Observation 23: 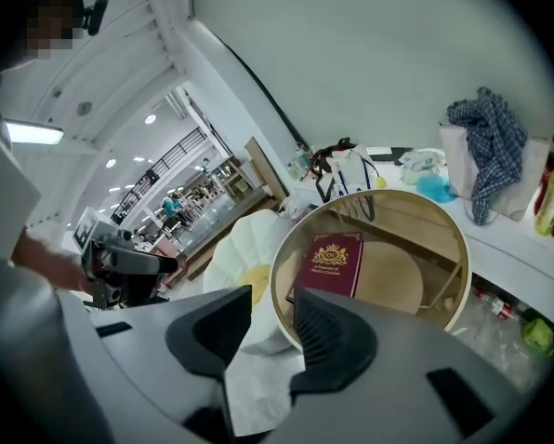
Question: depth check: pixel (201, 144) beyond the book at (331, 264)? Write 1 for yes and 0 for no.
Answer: 1

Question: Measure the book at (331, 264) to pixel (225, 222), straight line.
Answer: Approximately 228 centimeters

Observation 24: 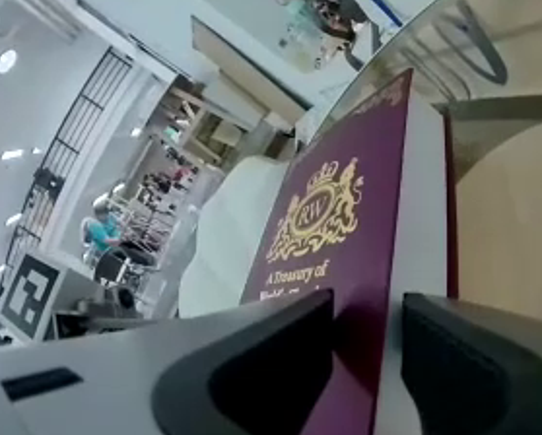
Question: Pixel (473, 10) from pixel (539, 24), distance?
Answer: Approximately 12 centimeters

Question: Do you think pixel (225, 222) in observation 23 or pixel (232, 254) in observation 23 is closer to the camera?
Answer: Pixel (232, 254) in observation 23

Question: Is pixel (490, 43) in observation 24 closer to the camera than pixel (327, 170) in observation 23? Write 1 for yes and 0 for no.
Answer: 1

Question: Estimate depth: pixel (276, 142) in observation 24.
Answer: Approximately 213 centimeters

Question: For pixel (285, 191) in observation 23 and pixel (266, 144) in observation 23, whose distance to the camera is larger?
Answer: Pixel (285, 191) in observation 23

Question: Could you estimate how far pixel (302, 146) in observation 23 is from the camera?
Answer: Approximately 120 centimeters

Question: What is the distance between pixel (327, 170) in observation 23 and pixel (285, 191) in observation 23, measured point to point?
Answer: Approximately 85 centimeters

